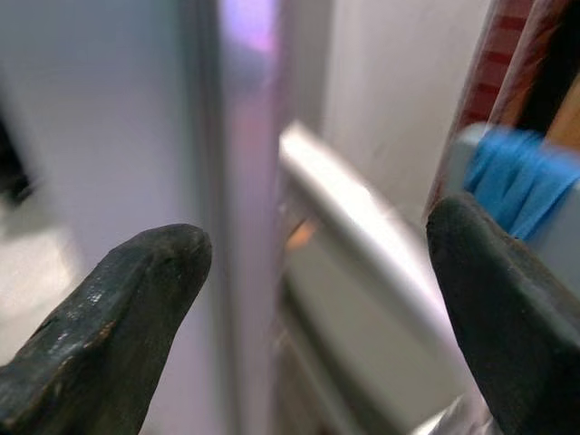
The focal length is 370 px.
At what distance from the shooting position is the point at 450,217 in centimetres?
8.9

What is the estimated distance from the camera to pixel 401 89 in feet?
2.50

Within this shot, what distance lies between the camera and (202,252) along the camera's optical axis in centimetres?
8.3

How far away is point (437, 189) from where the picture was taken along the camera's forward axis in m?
0.78

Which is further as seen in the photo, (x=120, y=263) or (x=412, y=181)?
(x=412, y=181)

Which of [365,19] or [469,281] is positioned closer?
[469,281]

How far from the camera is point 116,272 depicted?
0.07 m

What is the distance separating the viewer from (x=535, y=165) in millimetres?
496

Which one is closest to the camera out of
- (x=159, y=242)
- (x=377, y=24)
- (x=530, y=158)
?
(x=159, y=242)

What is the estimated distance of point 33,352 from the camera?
0.05 metres

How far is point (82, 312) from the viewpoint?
61 millimetres

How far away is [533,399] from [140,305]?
0.231ft

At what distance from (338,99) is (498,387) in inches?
33.78

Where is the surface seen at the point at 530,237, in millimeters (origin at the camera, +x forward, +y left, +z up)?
(534, -352, -35)

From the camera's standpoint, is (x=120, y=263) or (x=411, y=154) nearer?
(x=120, y=263)

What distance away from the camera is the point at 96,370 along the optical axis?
0.189 ft

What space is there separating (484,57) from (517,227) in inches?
11.53

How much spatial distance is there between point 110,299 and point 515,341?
2.80 inches

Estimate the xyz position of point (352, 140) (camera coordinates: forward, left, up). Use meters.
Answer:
(0.887, -0.151, 0.177)

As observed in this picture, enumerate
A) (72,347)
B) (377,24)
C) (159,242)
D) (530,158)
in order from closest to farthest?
(72,347) < (159,242) < (530,158) < (377,24)

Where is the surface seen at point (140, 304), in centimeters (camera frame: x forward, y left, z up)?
(6.8, 2.8, -1.7)

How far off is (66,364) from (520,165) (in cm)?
58.7
